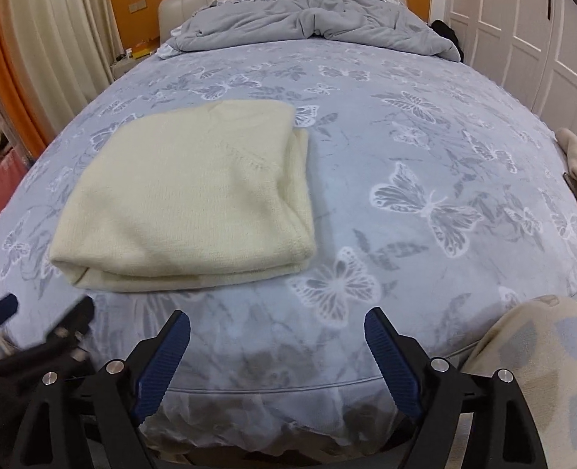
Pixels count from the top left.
Question: how far away is the bed at pixel (x=421, y=142) from the camera in this shot
Use a full sentence.
Answer: In camera coordinates, the bed at pixel (x=421, y=142) has a depth of 12.9 inches.

Question: Could you estimate how far the surface at (x=181, y=106) is from the camera? Use a full sentence.
Answer: The distance from the camera to the surface at (x=181, y=106) is 17.2 inches.

Question: the depth at the surface at (x=125, y=93)? Use a full sentence.
Answer: From the lens, the surface at (x=125, y=93) is about 23.1 inches away.

Question: what is distance of the surface at (x=295, y=389) to the camera
Use a full sentence.
Answer: From the lens, the surface at (x=295, y=389) is about 6.4 inches away.

Question: Find the depth of the surface at (x=159, y=274). Use a full sentence.
Answer: The photo places the surface at (x=159, y=274) at a depth of 7.0 inches.

